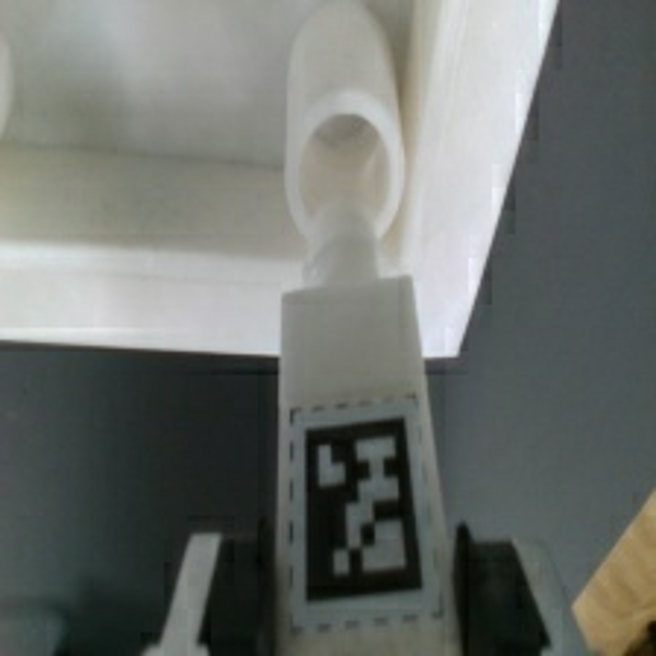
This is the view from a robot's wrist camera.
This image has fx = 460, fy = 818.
<question>Camera-to-point x=4, y=569 range? Use inches. Tell me briefly.</question>
<answer>The distance between the lens and point x=4, y=569 is 11.6 in.</answer>
<question>How far away from the viewer does point x=320, y=144 sit? Use inches. Tell me briefly.</question>
<answer>The depth at point x=320, y=144 is 5.6 in.</answer>
<question>Which sits in front relative to the camera, point x=74, y=379 or point x=464, y=446? Use a full sentence.</question>
<answer>Of point x=74, y=379 and point x=464, y=446, the one in front from the camera's view is point x=74, y=379.</answer>
<question>Depth reading at point x=502, y=461? Use inches. Tell me briefly.</question>
<answer>Point x=502, y=461 is at a depth of 10.0 in.</answer>
